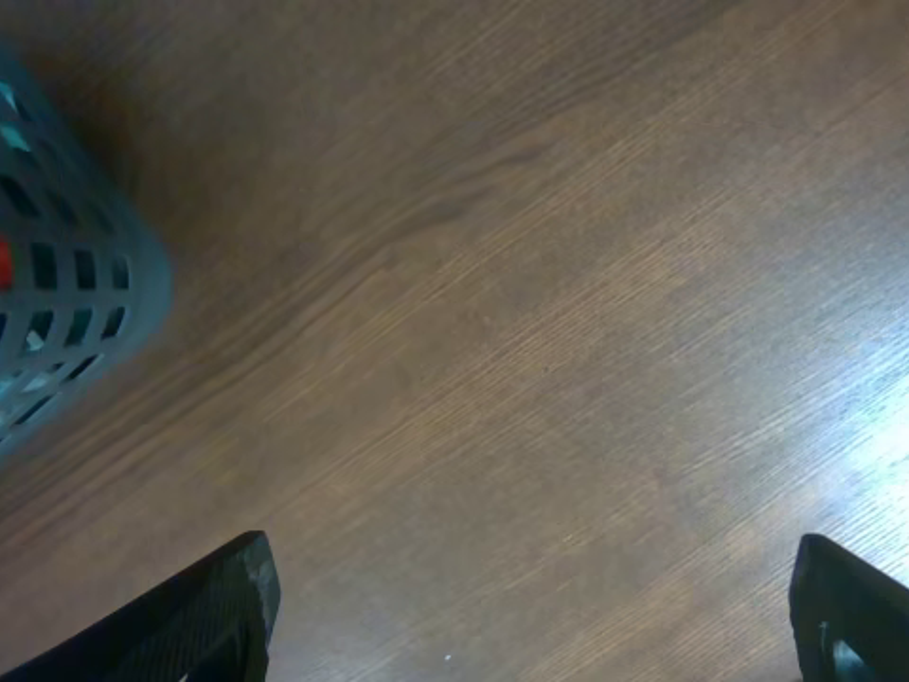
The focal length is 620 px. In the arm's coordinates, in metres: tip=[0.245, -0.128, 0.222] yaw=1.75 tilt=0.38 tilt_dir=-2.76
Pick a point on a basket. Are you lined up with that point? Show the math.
Basket: pixel (52, 262)
Spot straight below the gripper: (573, 380)
Gap right in the picture: about -0.207 m
Gap up in the picture: about 0.056 m
Picture right, in the arm's axes = (cos(yaw), sin(yaw)) = (cos(1.75), sin(1.75)) = (-0.178, 0.984)
Picture up, in the arm's axes = (-sin(yaw), cos(yaw)) = (-0.984, -0.178)
Move = gap right * picture right + gap up * picture up = -0.207 * (-0.178, 0.984) + 0.056 * (-0.984, -0.178) = (-0.018, -0.214) m
Goal = tip + move = (0.245, -0.128) + (-0.018, -0.214) = (0.227, -0.342) m
Distance to move = sqrt((-0.018)^2 + (-0.214)^2) = 0.215 m
Lined up (within 0.02 m)? 0.215 >= 0.02, so no
